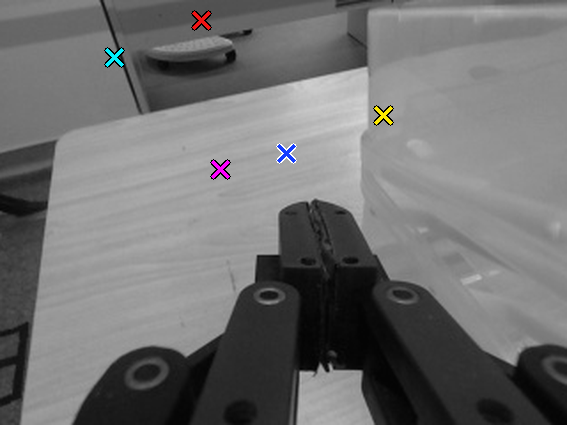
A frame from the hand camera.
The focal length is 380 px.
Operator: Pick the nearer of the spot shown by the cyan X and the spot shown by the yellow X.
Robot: spot shown by the yellow X
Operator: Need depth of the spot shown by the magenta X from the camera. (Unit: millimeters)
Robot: 394
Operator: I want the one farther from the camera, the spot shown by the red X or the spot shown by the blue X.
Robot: spot shown by the red X
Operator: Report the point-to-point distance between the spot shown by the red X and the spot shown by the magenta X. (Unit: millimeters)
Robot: 1117
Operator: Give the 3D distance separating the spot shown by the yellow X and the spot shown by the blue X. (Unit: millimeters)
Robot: 221
